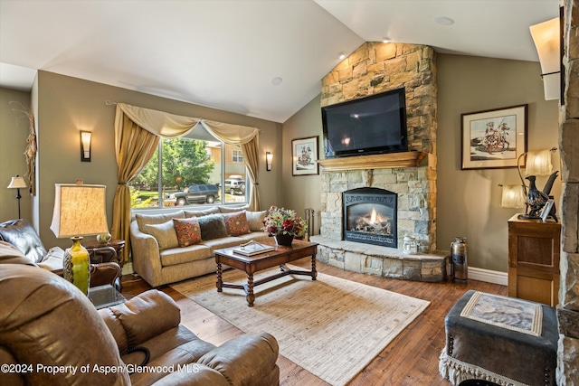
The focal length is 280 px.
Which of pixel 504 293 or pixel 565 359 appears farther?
pixel 504 293

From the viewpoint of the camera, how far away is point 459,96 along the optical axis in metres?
3.99

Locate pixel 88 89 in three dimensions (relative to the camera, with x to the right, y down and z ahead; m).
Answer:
(-2.84, -1.47, 3.89)

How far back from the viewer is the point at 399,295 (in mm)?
3314

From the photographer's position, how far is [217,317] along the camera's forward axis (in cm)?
280

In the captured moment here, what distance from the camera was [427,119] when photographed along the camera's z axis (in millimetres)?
3979

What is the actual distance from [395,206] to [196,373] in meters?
3.93

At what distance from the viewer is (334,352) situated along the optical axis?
7.26 ft

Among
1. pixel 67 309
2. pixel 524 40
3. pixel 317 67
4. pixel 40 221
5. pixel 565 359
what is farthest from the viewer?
pixel 317 67

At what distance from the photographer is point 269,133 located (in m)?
6.27

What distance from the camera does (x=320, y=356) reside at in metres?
2.16

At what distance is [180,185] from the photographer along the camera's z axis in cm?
497

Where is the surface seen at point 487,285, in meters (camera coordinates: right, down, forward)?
(2.61, 1.22, 3.64)

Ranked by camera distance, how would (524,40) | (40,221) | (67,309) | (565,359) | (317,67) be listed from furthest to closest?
(317,67) > (40,221) > (524,40) > (565,359) > (67,309)

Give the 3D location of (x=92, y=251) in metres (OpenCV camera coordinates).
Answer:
(-2.23, 0.67, 3.12)

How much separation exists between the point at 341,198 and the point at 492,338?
132 inches

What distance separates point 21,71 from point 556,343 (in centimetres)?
579

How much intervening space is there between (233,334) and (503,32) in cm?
414

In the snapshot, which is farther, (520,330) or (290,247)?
(290,247)

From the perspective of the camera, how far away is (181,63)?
4.01 meters

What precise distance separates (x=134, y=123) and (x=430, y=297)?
15.7 feet

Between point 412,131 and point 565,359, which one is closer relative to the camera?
point 565,359

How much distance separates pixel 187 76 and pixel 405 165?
11.8 ft
